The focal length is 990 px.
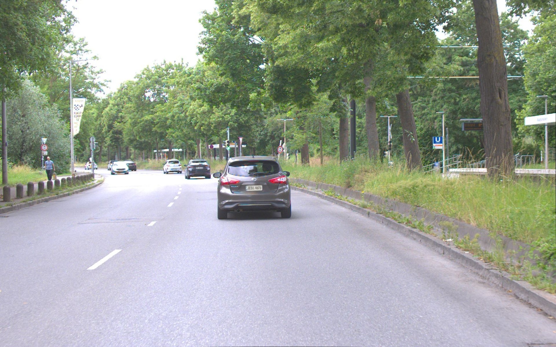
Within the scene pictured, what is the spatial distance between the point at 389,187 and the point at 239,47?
32.5 m

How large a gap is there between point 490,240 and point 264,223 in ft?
30.3

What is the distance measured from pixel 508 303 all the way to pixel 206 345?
12.4 feet

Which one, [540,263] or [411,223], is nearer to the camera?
[540,263]

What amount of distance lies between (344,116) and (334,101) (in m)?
7.36

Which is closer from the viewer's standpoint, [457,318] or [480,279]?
[457,318]

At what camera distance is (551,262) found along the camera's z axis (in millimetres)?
11071

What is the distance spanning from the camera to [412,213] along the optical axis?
21.2m

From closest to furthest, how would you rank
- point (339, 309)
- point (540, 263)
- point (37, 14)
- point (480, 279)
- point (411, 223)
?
point (339, 309) < point (540, 263) < point (480, 279) < point (411, 223) < point (37, 14)

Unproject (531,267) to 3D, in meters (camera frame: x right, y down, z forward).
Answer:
(3.06, 1.16, 11.87)

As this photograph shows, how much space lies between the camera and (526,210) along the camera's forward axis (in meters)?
13.9

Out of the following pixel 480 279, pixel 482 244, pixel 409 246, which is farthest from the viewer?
pixel 409 246

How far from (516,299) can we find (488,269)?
1707mm

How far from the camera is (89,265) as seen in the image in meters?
14.1

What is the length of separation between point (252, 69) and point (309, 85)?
1335 cm

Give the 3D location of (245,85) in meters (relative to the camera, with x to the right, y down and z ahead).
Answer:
(-1.91, -5.26, 62.31)

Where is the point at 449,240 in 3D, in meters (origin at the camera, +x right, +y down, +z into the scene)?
(2.77, 1.12, 15.84)

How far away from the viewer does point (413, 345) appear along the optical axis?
817 centimetres

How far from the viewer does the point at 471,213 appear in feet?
53.6

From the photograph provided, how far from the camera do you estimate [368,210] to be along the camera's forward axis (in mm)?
25265

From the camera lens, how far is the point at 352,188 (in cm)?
3215

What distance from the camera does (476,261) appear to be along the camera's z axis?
13177mm

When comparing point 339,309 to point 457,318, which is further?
point 339,309
